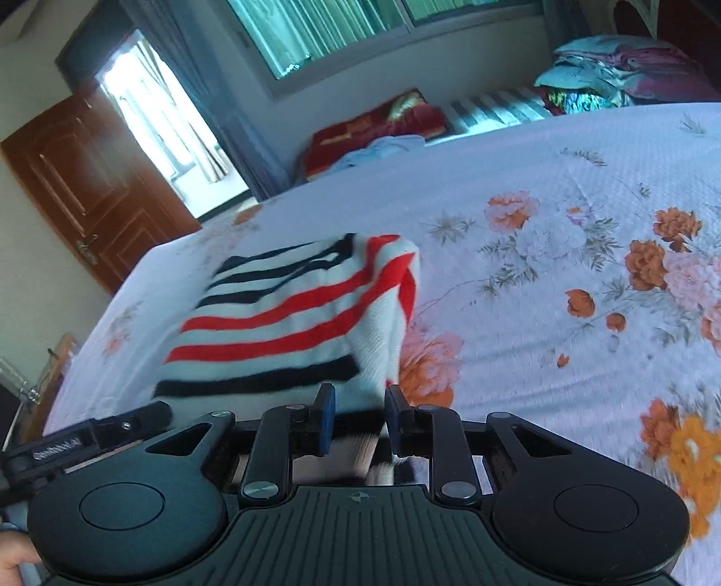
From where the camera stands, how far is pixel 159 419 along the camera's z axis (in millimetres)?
202

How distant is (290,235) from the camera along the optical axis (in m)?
0.43

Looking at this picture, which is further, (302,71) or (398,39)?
(302,71)

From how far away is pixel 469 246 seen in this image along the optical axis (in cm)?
28.0

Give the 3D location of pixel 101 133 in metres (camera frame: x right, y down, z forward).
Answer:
(-1.838, -1.278, 1.615)

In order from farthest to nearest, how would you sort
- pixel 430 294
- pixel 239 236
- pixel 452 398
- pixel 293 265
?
pixel 239 236 → pixel 293 265 → pixel 430 294 → pixel 452 398

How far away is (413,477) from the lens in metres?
0.17

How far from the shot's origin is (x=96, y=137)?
1581 mm

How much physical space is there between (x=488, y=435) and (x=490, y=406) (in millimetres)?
109

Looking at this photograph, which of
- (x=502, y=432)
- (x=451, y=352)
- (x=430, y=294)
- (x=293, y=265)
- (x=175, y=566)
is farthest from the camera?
(x=293, y=265)

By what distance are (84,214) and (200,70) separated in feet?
3.82

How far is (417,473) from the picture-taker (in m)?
0.17

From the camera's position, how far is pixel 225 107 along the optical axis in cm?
149.6

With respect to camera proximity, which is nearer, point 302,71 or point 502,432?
point 502,432

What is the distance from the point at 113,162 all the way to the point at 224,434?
8.588ft

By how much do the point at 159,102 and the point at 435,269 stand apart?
4.23m

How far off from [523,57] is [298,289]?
188.7 cm

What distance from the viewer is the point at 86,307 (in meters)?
1.62

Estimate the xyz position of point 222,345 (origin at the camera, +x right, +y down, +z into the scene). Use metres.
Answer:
(-0.106, 0.026, 0.248)

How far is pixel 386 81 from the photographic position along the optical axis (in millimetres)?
1468

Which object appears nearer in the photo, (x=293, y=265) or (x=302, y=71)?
(x=293, y=265)

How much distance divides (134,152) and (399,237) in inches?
103.59

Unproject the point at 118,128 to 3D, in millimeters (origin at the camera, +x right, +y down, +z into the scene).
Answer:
(-1793, -1375, 1755)
